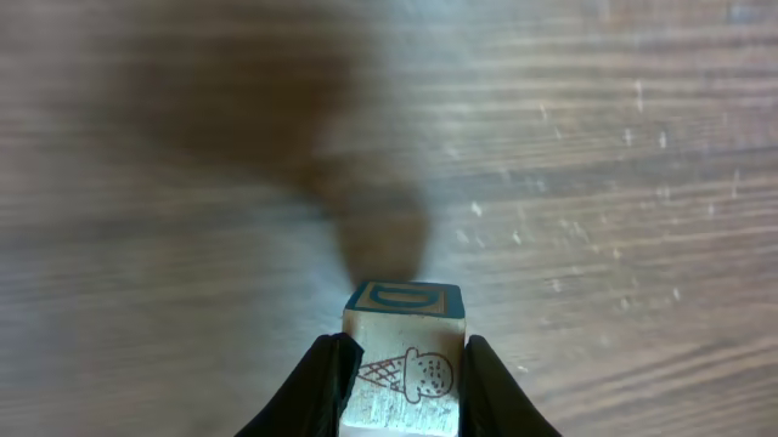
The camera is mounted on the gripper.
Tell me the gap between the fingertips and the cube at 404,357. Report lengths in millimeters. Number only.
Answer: 5
